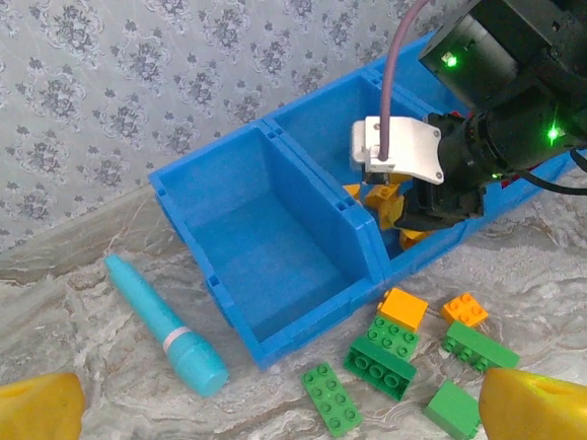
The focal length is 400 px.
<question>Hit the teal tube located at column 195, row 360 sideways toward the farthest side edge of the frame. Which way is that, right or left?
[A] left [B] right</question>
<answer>B</answer>
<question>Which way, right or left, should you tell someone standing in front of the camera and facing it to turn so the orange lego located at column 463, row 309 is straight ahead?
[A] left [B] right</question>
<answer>A</answer>
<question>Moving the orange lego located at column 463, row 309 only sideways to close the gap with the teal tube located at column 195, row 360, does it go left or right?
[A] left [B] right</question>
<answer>A</answer>
